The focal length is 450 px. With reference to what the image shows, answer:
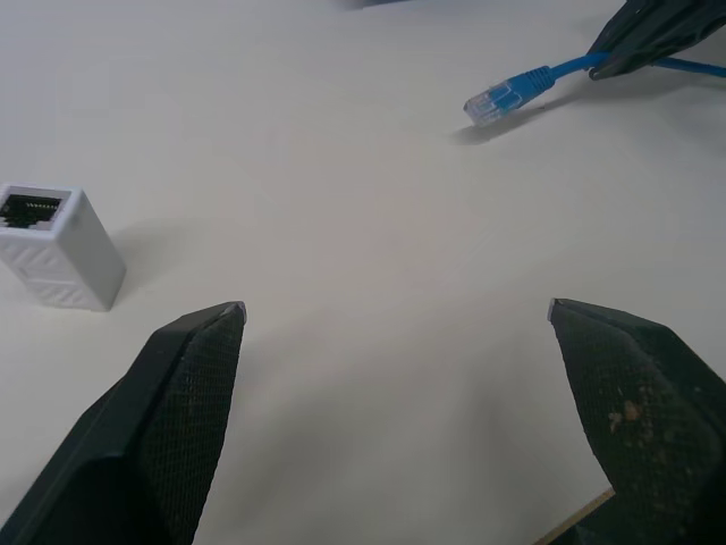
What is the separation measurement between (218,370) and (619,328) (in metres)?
0.07

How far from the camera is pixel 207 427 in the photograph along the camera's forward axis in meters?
0.08

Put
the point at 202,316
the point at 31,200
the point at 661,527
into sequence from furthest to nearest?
the point at 31,200
the point at 202,316
the point at 661,527

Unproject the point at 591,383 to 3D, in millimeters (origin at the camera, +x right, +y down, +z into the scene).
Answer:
(43, 20, 83)

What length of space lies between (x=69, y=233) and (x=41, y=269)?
1.6 centimetres

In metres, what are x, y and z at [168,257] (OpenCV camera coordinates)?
(-0.066, -0.006, 0.152)

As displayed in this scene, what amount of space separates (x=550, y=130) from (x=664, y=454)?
0.19m

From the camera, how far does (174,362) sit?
67 mm

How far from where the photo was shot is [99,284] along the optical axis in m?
0.14

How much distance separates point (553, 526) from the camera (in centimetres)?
11.3

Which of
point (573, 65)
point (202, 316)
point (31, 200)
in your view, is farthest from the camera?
point (573, 65)

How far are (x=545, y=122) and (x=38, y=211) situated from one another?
211mm

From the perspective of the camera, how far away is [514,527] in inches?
4.42

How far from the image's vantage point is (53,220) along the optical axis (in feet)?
0.39

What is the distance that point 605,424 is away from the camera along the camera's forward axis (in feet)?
0.25

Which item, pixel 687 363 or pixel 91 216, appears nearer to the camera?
pixel 687 363

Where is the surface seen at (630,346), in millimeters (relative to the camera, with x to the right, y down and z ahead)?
(43, 12, 72)

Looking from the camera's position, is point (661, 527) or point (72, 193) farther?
point (72, 193)

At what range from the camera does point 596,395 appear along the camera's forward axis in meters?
0.08

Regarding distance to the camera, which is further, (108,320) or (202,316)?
(108,320)

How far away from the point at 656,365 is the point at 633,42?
0.20 metres

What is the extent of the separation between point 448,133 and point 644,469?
0.552 ft

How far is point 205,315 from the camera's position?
8.7 centimetres
